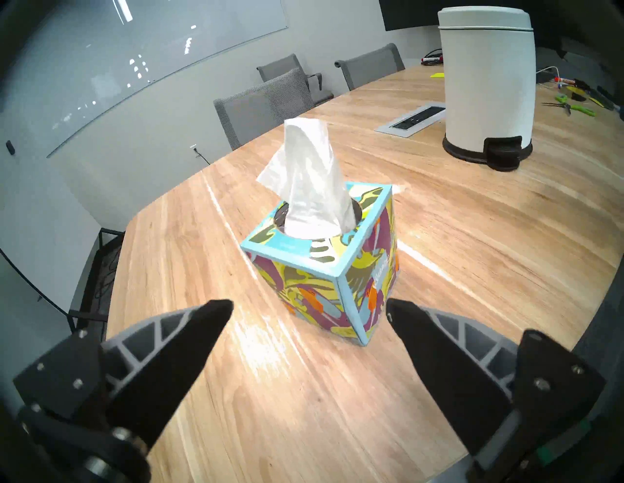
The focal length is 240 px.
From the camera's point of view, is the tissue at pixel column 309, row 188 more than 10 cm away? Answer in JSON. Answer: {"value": true}
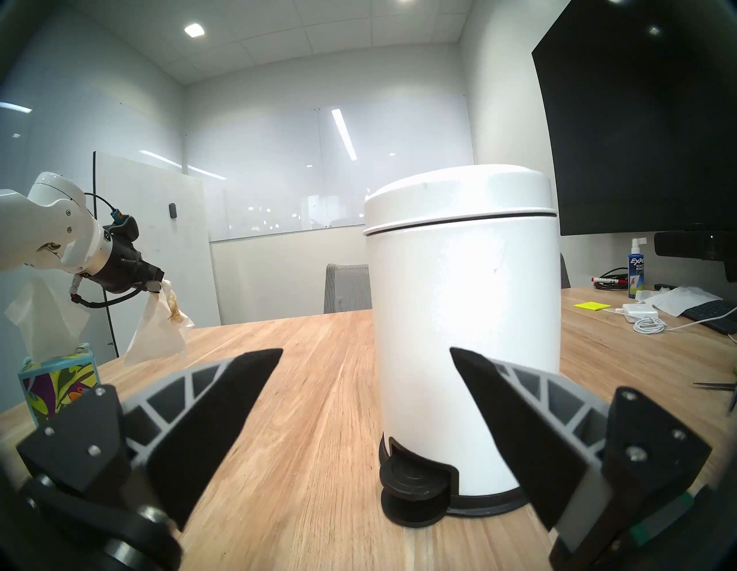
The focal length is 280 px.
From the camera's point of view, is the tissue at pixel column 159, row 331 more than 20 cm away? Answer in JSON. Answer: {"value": true}
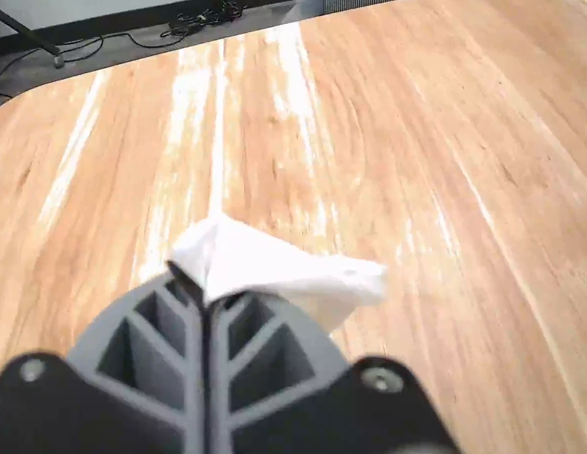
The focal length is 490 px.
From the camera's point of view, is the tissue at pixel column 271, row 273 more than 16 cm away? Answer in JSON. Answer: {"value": false}
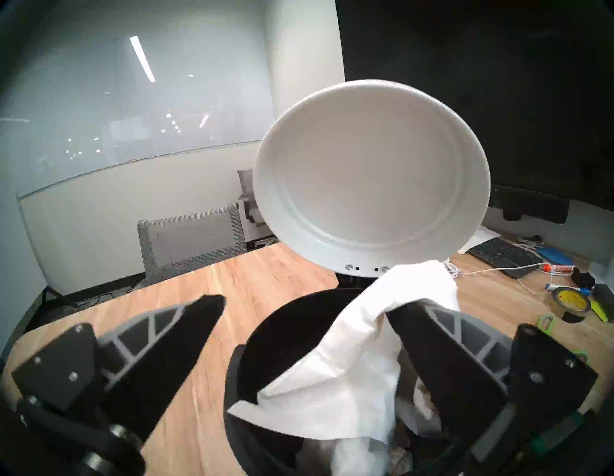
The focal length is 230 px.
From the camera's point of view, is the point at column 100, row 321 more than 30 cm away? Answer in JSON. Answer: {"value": true}
